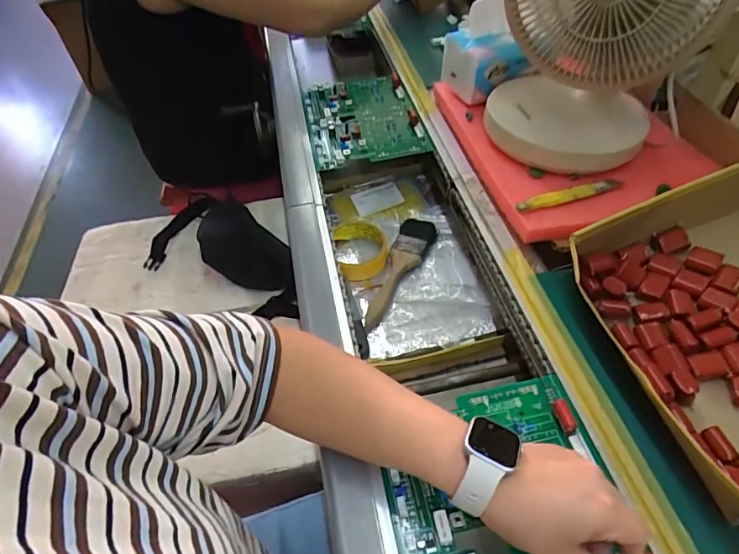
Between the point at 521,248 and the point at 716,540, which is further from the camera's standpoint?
the point at 521,248

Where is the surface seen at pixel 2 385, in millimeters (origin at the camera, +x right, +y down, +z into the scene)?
(-161, 48, 206)

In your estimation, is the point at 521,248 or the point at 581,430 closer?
the point at 581,430

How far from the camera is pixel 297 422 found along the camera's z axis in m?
0.366

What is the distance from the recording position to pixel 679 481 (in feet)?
1.225

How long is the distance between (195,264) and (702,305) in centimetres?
77.4

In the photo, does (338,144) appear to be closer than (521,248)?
No

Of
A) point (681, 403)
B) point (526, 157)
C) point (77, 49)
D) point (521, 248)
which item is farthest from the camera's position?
point (77, 49)

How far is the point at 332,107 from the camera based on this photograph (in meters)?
0.749

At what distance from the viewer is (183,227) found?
893 millimetres

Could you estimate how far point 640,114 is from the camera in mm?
620

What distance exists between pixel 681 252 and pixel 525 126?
8.87 inches

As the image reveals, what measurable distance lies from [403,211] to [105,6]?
620 mm

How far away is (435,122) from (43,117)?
2299 millimetres

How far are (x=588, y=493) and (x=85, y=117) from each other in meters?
2.362

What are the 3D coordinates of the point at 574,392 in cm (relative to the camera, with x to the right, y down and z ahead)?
(18.4, 10.4, 42.7)

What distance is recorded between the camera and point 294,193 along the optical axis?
62.3cm

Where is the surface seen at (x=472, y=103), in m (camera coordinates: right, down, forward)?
(0.144, -0.243, 0.666)

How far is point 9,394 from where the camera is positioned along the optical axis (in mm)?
208

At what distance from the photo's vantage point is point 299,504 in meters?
0.538

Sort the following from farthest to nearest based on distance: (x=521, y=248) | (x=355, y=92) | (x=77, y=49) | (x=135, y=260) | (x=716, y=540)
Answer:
(x=77, y=49)
(x=135, y=260)
(x=355, y=92)
(x=521, y=248)
(x=716, y=540)

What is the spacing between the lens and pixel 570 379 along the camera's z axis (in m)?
0.434

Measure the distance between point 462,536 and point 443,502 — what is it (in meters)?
0.027
